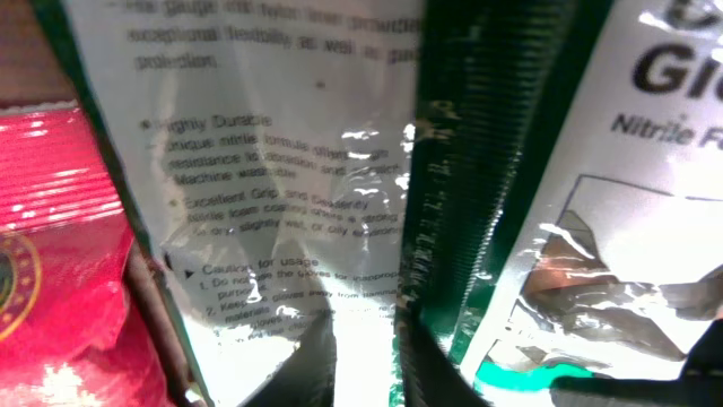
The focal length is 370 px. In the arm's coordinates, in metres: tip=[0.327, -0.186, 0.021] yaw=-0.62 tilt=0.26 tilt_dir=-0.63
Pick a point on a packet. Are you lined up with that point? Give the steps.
Packet: pixel (246, 95)
Where the gripper would land: (360, 333)
Gap right in the image ~ -0.021 m
Gap up in the image ~ 0.061 m
Image right, in the arm's axes = (cos(yaw), sin(yaw)) = (cos(-0.62), sin(-0.62)) = (0.814, -0.581)
Image up, in the arm's axes = (-sin(yaw), cos(yaw)) = (0.581, 0.814)
Move = gap right * image right + gap up * image up = -0.021 * (0.814, -0.581) + 0.061 * (0.581, 0.814) = (0.018, 0.062) m
Goal = tip + move = (0.327, -0.186) + (0.018, 0.062) = (0.345, -0.124) m
Distance to move = sqrt(0.018**2 + 0.062**2) = 0.065 m
Lined up (within 0.02 m)? 0.065 >= 0.02, so no
